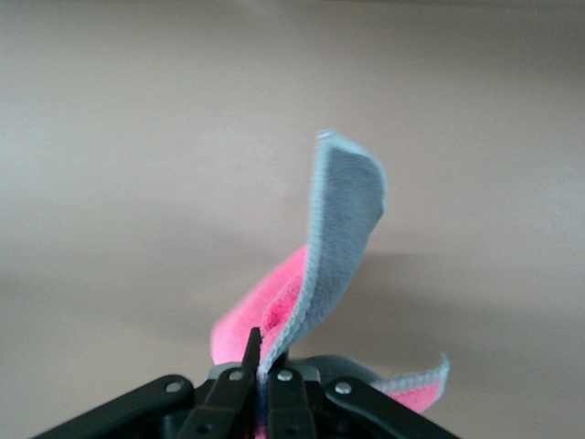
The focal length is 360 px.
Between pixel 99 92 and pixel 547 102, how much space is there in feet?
1.894

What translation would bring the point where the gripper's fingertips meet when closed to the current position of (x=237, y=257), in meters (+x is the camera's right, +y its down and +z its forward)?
(-0.064, -0.012, 0.299)

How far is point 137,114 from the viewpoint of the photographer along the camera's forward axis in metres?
0.483

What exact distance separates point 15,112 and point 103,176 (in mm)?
171

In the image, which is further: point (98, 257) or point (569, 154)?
point (98, 257)

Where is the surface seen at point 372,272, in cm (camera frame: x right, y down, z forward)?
(9.6, 6.3, 43.9)

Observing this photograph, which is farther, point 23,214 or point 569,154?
point 23,214

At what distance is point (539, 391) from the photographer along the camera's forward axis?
0.411m

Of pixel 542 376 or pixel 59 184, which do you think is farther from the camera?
pixel 59 184

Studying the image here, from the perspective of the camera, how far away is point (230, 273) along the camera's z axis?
464 mm

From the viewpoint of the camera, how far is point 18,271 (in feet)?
1.662

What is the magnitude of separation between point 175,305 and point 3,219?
0.291 meters

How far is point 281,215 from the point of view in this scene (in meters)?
0.455

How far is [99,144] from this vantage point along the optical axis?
490mm

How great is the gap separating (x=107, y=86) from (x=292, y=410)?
0.530m

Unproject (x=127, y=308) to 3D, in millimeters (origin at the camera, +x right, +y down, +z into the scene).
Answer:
(-230, 121, 483)

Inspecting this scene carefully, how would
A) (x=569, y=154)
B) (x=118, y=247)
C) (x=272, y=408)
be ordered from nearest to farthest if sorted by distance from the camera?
(x=272, y=408) → (x=569, y=154) → (x=118, y=247)

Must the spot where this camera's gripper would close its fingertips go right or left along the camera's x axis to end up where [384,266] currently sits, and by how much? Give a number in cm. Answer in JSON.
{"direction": "right", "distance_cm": 12.1}

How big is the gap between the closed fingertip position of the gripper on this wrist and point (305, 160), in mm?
319

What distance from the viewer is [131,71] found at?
48.4cm

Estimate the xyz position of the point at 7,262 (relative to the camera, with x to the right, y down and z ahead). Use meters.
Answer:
(-0.417, 0.061, 0.509)

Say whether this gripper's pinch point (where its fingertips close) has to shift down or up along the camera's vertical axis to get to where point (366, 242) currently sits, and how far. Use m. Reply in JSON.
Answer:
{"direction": "up", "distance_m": 0.050}

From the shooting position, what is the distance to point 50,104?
0.501 metres

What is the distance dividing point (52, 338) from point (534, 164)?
0.675 metres

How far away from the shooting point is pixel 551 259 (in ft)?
1.343

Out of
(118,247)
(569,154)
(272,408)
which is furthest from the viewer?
(118,247)

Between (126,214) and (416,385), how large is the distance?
44.4 cm
